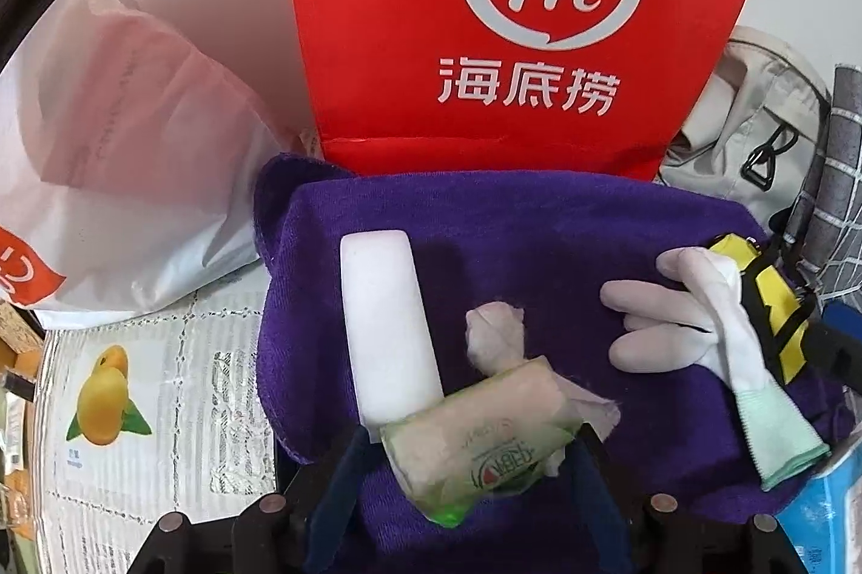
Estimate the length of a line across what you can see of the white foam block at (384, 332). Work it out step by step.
Physical size ≈ 3.0 cm
Endpoints: (347, 340), (427, 324)
Apparent size = √((427 − 347)² + (340 − 324)²) = 82 px
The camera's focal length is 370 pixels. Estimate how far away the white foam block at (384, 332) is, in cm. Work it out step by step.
Depth = focal length × physical size / apparent size = 370 × 3.0 / 82 = 13.5 cm
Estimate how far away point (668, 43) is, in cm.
12.9
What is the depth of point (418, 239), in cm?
20.2
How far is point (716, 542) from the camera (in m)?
0.061
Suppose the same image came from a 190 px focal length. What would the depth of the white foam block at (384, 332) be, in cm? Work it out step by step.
Depth = focal length × physical size / apparent size = 190 × 3.0 / 82 = 7.0 cm
